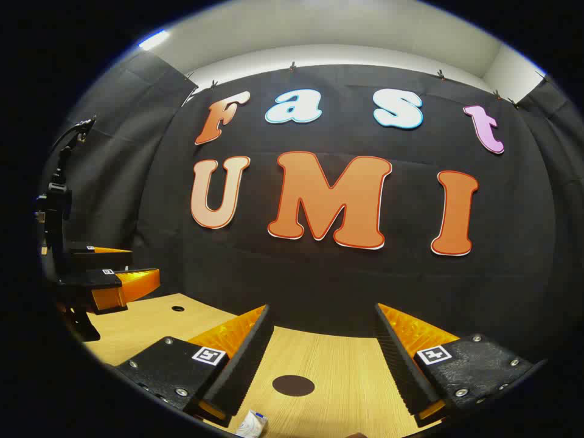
Operator: Work out how far the spot at pixel (403, 97) is from the camera's viewpoint. Roughly is fine.
Robot: About 0.46 metres
Operator: Give me the depth of the spot at pixel (449, 314). Roughly is fine.
Robot: About 0.37 metres
Operator: Depth-wise, how much farther is the spot at pixel (233, 111) than the spot at pixel (461, 280)? Roughly is fine.
Robot: About 0.33 metres
Operator: Distance of the spot at pixel (288, 220) from the lens? Roughly is fine.
Robot: About 0.54 metres
Operator: For this image, determine the depth of the spot at pixel (395, 276). Roughly is fine.
Robot: About 0.44 metres
